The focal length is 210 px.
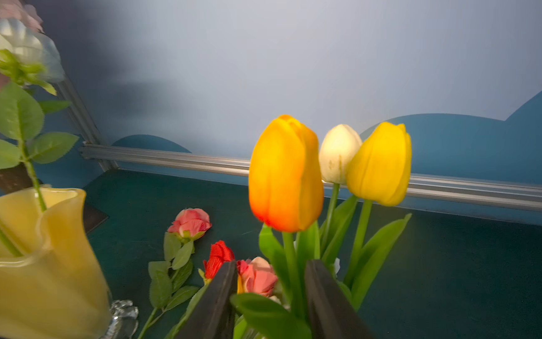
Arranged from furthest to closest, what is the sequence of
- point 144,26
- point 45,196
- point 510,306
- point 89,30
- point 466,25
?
point 89,30
point 144,26
point 510,306
point 466,25
point 45,196

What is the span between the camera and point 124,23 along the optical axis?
1.425 feet

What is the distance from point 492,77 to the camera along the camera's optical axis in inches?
12.12

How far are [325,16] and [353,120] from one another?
175 millimetres

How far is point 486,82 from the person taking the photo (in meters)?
0.314

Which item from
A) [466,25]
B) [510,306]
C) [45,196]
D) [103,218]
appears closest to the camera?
[45,196]

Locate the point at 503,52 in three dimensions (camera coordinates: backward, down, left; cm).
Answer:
(-29.0, -15.1, -32.4)

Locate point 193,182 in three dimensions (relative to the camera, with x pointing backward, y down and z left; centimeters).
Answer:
(-62.5, 3.4, 23.1)

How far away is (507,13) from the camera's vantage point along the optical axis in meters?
0.266

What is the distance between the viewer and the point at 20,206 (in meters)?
0.252

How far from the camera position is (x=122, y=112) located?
1.959 ft

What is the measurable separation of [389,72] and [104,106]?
742 millimetres

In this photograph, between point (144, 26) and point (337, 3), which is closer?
point (337, 3)

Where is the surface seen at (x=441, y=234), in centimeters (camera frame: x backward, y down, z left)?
(-41.3, 11.3, -32.3)

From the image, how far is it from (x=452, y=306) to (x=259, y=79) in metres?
0.467

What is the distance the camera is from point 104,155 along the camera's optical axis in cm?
64.9

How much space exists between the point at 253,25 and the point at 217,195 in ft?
1.265

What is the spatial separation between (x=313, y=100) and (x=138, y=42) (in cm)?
41.2

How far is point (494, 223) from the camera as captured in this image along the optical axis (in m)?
0.416

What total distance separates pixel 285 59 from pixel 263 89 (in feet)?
0.236

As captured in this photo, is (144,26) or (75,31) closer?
(144,26)

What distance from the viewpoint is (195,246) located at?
1.477 ft

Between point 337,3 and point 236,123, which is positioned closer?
point 337,3
